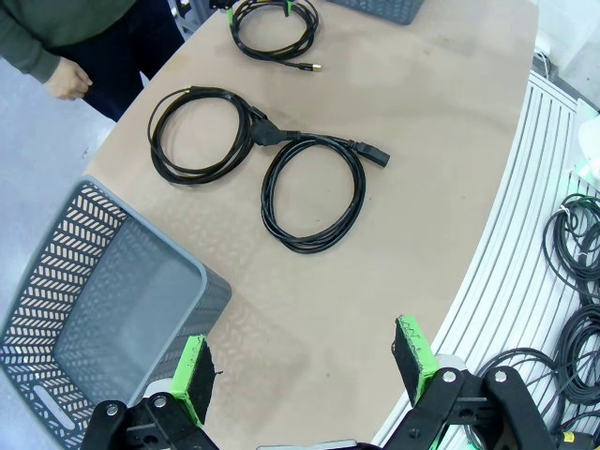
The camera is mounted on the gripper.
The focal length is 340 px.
spatial distance the surface at (373, 276) to the surface at (396, 371) (inches): 5.0
closer one (the surface at (25, 212), the surface at (497, 321)): surface at (497, 321)
the surface at (571, 335) depth (from camera) (inches): 19.4
the surface at (396, 371) depth value (inches): 15.3
